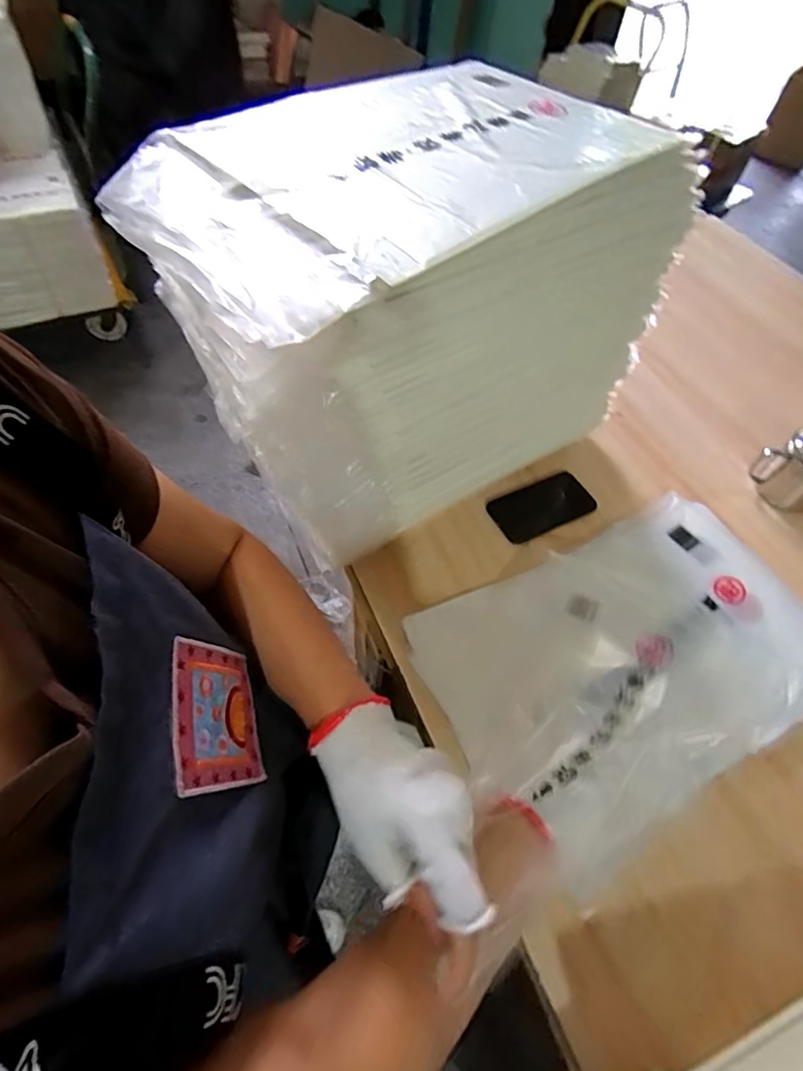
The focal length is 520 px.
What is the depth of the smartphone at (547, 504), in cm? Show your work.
Opposite edges: (496, 526), (584, 486)
Physical size parallel to the image plane ≈ 13.8 cm
Apparent size = √((584 - 496)² + (526 - 486)²) = 97 px
Depth = focal length · physical size / apparent size = 520 · 13.8 / 97 = 74.0 cm
